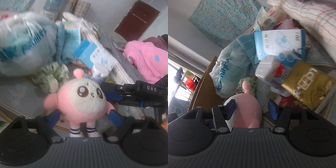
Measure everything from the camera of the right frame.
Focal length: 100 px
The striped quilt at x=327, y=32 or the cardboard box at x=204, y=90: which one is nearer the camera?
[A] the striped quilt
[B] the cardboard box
A

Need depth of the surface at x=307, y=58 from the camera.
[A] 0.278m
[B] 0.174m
B

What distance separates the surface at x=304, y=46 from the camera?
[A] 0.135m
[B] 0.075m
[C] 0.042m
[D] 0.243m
A

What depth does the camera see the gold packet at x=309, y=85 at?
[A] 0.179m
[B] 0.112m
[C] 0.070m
B

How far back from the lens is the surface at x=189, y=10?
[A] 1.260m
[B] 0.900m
A

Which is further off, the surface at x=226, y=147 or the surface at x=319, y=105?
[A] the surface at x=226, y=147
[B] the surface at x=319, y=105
B

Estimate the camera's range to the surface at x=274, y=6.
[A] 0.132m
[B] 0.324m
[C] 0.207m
B

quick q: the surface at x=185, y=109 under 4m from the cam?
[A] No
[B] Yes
B

